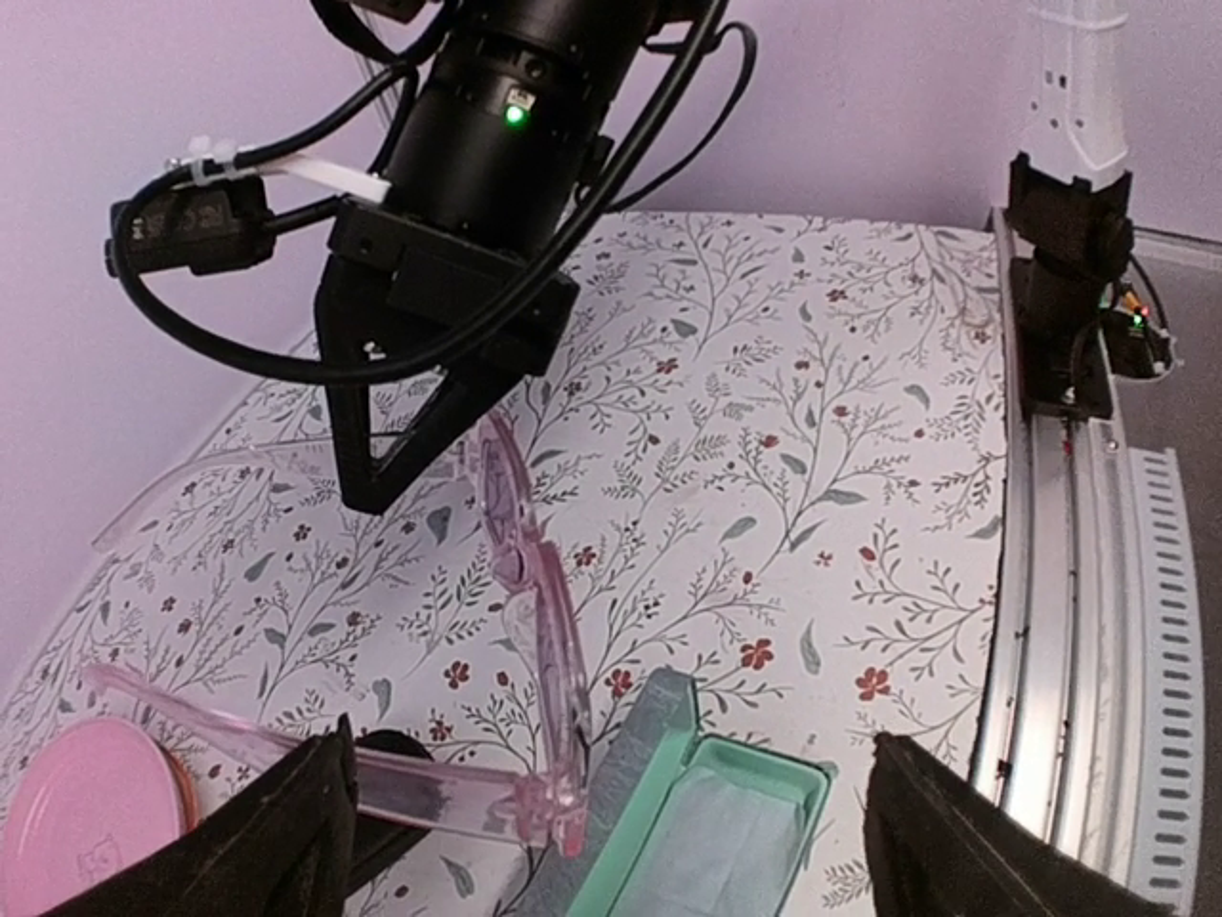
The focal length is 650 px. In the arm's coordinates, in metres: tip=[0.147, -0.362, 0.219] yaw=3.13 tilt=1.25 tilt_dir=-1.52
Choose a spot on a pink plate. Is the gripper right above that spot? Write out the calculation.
Pink plate: pixel (96, 803)
Where the gripper would land: (707, 901)
Gap right in the picture ~ -0.396 m
Gap up in the picture ~ 0.018 m
Picture right, in the arm's axes = (cos(yaw), sin(yaw)) = (cos(3.13), sin(3.13)) = (-1.000, 0.012)
Picture up, in the arm's axes = (-sin(yaw), cos(yaw)) = (-0.012, -1.000)
Move = gap right * picture right + gap up * picture up = -0.396 * (-1.000, 0.012) + 0.018 * (-0.012, -1.000) = (0.396, -0.023) m
Goal = tip + move = (0.147, -0.362) + (0.396, -0.023) = (0.543, -0.385) m
Distance to move = sqrt(0.396**2 + (-0.023)**2) = 0.397 m
Lined up (within 0.02 m)? 0.397 >= 0.02, so no
